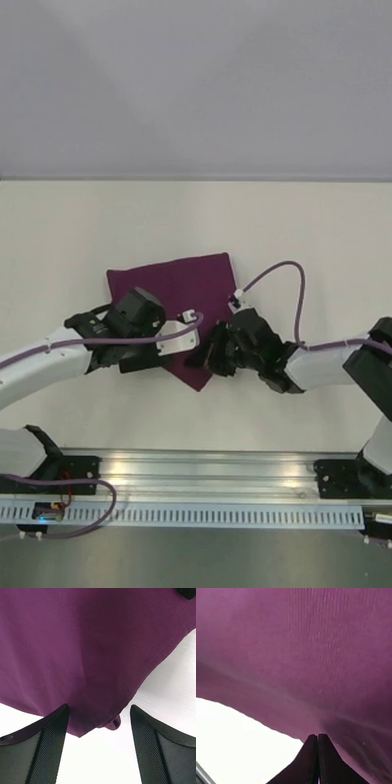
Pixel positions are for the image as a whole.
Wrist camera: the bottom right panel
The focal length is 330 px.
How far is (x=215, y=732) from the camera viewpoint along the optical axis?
0.354 m

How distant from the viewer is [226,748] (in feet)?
1.113

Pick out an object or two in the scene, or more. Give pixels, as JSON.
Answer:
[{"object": "cloth", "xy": [350, 627]}]

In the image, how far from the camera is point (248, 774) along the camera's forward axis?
30.6cm

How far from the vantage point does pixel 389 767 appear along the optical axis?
11.2 cm

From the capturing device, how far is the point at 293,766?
10.8 centimetres

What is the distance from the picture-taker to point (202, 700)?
0.365 metres

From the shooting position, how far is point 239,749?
30.7 centimetres

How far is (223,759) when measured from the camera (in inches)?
14.01

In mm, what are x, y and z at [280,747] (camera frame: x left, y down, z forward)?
(9, 44, 239)
